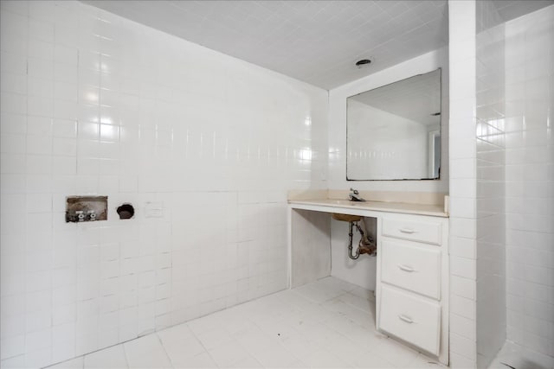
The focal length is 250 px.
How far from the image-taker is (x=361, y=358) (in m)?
1.50

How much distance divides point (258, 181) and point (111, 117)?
3.93 feet

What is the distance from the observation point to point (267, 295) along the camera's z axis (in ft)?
7.70

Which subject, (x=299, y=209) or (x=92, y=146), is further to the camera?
(x=299, y=209)

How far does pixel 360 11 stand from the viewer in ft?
5.24

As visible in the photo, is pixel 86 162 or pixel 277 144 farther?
pixel 277 144

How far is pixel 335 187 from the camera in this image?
2.86 metres

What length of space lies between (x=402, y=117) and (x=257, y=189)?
1490 millimetres

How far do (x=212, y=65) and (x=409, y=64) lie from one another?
5.57 ft

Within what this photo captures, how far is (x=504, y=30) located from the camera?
168cm

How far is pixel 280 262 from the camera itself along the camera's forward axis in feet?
8.09

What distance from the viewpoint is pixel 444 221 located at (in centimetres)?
143

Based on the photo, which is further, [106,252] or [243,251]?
[243,251]

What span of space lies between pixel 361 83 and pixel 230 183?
5.58ft

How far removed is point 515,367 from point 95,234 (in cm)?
262

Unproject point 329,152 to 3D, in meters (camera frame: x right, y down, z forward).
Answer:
(0.61, -0.37, 2.94)

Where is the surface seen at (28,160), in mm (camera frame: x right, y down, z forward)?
(-1360, -133, 1381)

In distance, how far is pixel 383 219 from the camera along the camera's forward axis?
5.67ft

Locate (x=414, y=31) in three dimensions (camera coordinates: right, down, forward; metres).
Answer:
(0.98, -1.09, 1.80)

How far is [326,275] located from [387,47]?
2302 millimetres

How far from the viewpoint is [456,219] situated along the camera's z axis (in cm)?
139

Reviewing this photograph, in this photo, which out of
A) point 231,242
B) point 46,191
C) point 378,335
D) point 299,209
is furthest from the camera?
point 299,209

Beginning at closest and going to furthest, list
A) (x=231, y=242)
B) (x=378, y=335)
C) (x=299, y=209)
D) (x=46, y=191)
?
(x=46, y=191)
(x=378, y=335)
(x=231, y=242)
(x=299, y=209)
